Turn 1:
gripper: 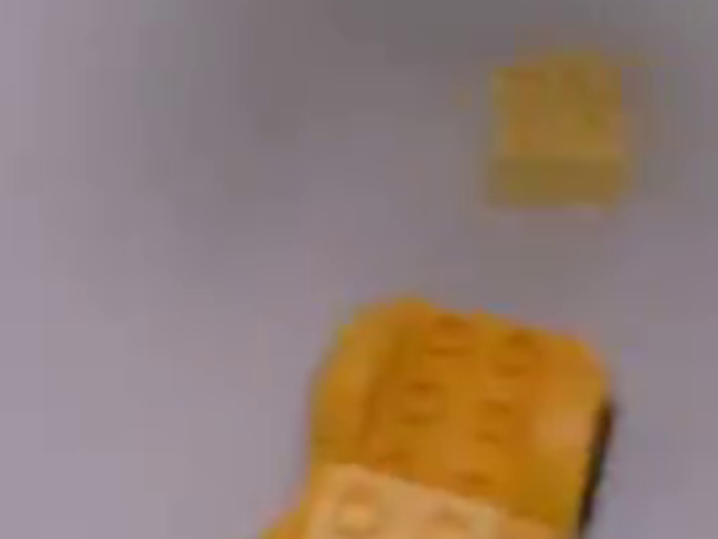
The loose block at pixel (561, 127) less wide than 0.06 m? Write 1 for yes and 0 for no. 1
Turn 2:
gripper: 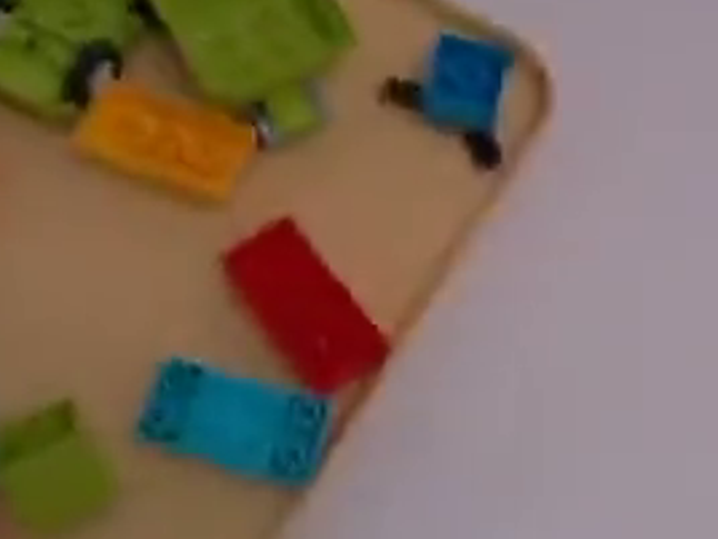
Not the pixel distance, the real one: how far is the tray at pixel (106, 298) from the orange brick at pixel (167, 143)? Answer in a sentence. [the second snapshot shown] I'd say 0.066 m.
